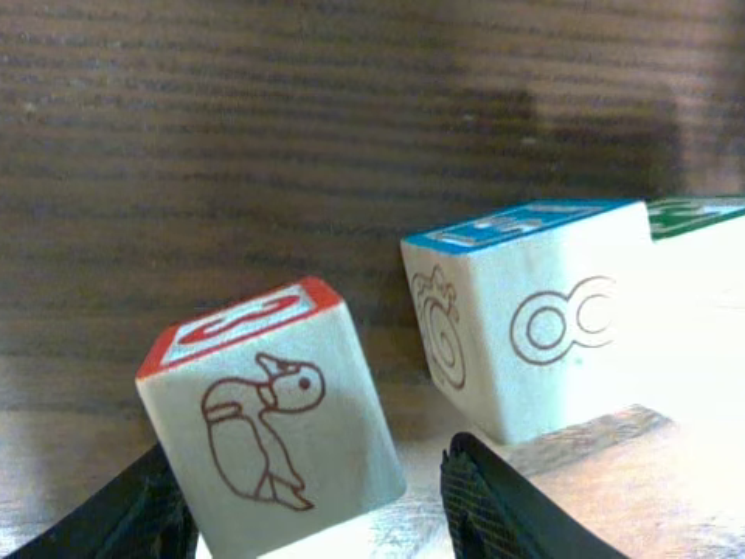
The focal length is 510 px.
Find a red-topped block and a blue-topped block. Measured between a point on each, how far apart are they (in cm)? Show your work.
Red-topped block: at (273, 410), depth ≈ 6.8 cm
Blue-topped block: at (528, 319), depth ≈ 7.3 cm
Difference in the image plane ≈ 3.8 cm
Depth difference = 7.3 − 6.8 = 0.5 cm
Straight-line distance = √(difference in the image plane² + depth difference²) = √(3.8² + 0.5²) = 3.8 cm
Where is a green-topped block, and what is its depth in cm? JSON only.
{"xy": [738, 297], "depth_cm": 8.0}
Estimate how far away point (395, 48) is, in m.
0.093
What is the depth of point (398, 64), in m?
0.094
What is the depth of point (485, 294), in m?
0.071
